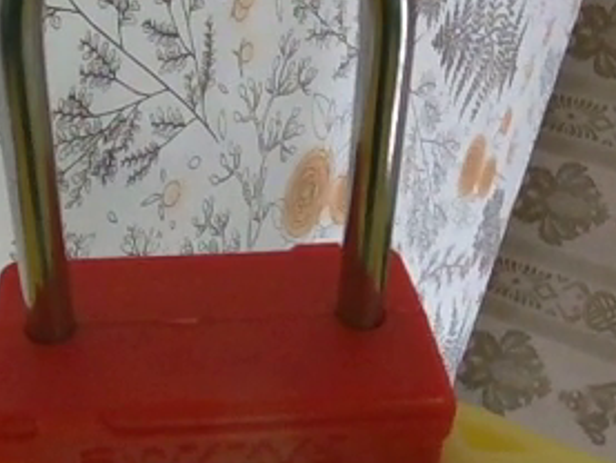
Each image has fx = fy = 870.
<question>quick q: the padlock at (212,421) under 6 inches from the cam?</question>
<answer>yep</answer>
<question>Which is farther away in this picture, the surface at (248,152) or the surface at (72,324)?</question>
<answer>the surface at (248,152)</answer>
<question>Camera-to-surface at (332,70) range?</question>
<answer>13.7 inches</answer>
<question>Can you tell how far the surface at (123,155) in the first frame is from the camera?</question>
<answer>9.8 inches</answer>
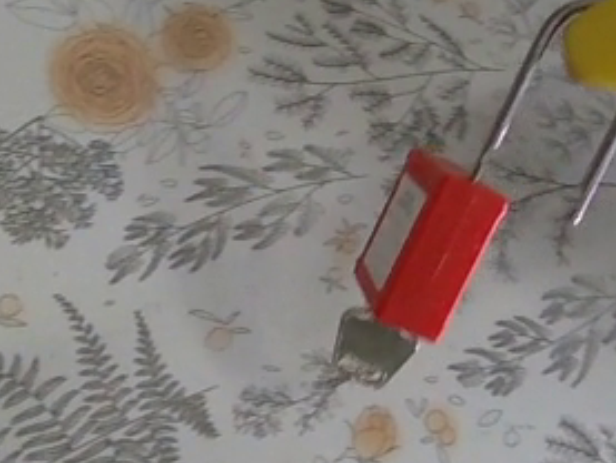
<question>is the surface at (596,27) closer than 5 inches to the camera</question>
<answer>nope</answer>
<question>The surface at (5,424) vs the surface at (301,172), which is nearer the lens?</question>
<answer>the surface at (5,424)</answer>
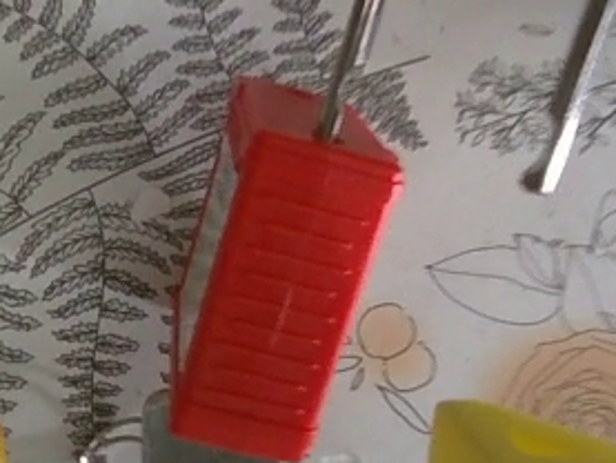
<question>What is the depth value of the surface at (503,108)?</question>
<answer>6.4 inches</answer>
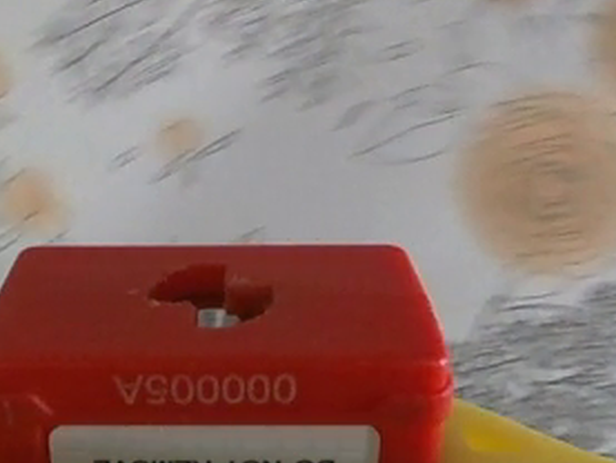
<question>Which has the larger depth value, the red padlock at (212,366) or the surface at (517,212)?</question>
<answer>the surface at (517,212)</answer>
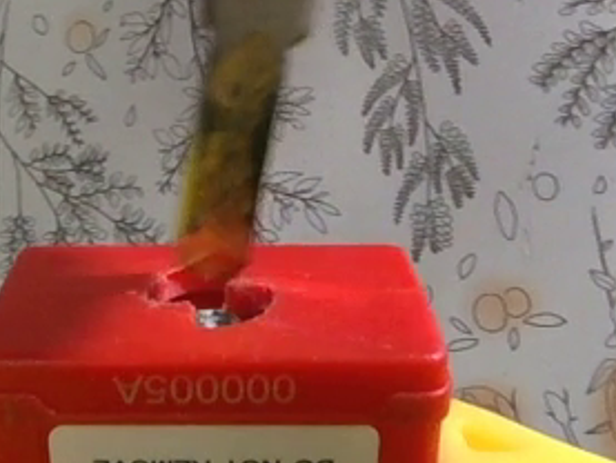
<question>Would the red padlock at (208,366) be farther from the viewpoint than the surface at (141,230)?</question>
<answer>nope</answer>
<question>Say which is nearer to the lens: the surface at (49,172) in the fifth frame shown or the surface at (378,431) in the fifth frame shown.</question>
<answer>the surface at (378,431) in the fifth frame shown</answer>
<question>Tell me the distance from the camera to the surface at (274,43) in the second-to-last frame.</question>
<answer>8.3 inches</answer>
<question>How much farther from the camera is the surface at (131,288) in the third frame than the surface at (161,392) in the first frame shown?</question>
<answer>3.3 inches</answer>
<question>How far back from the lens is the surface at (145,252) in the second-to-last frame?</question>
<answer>3.3 inches</answer>
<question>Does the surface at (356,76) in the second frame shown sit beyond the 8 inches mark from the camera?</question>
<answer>yep</answer>
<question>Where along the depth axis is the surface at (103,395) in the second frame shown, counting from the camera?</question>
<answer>11.3 inches</answer>
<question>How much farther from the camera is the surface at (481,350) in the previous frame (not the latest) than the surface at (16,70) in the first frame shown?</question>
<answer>5.8 inches</answer>
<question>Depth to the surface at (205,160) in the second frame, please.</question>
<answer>12.7 inches</answer>
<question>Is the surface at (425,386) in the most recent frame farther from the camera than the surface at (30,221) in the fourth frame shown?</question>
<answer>nope</answer>
